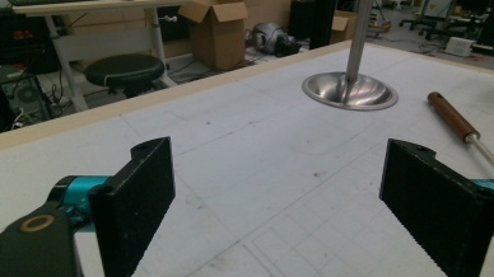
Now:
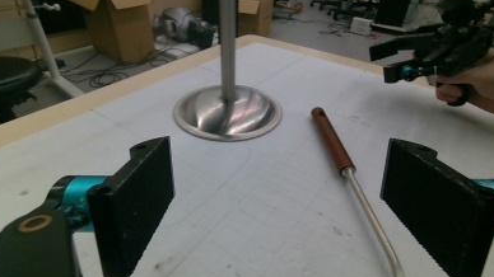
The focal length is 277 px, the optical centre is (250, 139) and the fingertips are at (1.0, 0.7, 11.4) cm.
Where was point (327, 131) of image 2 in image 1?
[447, 109]
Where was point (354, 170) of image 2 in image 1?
[479, 137]
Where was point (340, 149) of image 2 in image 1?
[462, 121]
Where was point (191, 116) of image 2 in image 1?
[316, 90]
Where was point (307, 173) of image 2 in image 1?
[429, 138]
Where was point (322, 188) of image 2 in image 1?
[445, 149]
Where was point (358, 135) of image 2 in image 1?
[477, 118]
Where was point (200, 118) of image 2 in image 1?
[322, 93]
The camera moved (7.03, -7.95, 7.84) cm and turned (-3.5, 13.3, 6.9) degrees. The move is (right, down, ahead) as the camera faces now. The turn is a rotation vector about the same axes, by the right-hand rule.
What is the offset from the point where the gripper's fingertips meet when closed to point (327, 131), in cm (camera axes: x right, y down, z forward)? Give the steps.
Match in image 1: (447, 109)
Lens distortion: small
Corrected for the turn = (447, 109) rotated by (3.5, -13.3, -6.9) degrees = (359, 79)
Shift in y = 79 - 131 = -52 px
Pixels from centre = 79 - 139 = -60 px
Depth = (focal length × move down - pixels from centre × move ahead) / shift = (277 × (-7.95) - (-60) × 7.84) / (-52) = (-2202.15 - (-470.4)) / (-52) = -1731.75 / (-52) = 33.3 cm
Right of the camera = (x - centre x) × depth / focal length = (327 - 250) × 33.3 / 277 = 9.3 cm
Down from the camera = (y - centre y) × depth / focal length = (131 - 139) × 33.3 / 277 = -1.0 cm
From the fingertips = (right, down, depth) - fingertips = (9.3, -1.0, 33.3) - (1.0, 0.7, 11.4) = (8.3, -1.7, 21.9) cm
If I closed now, would that point be between the fingertips? no
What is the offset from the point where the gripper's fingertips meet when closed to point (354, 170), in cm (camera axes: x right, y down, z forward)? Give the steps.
Match in image 1: (479, 137)
Lens distortion: small
Corrected for the turn = (479, 137) rotated by (3.5, -13.3, -6.9) degrees = (385, 101)
Shift in y = 101 - 170 = -69 px
Pixels from centre = 101 - 139 = -38 px
Depth = (focal length × move down - pixels from centre × move ahead) / shift = (277 × (-7.95) - (-38) × 7.84) / (-69) = (-2202.15 - (-297.92)) / (-69) = -1904.23 / (-69) = 27.6 cm
Right of the camera = (x - centre x) × depth / focal length = (354 - 250) × 27.6 / 277 = 10.4 cm
Down from the camera = (y - centre y) × depth / focal length = (170 - 139) × 27.6 / 277 = 3.1 cm
From the fingertips = (right, down, depth) - fingertips = (10.4, 3.1, 27.6) - (1.0, 0.7, 11.4) = (9.4, 2.4, 16.2) cm
If I closed now, would that point be between the fingertips? no
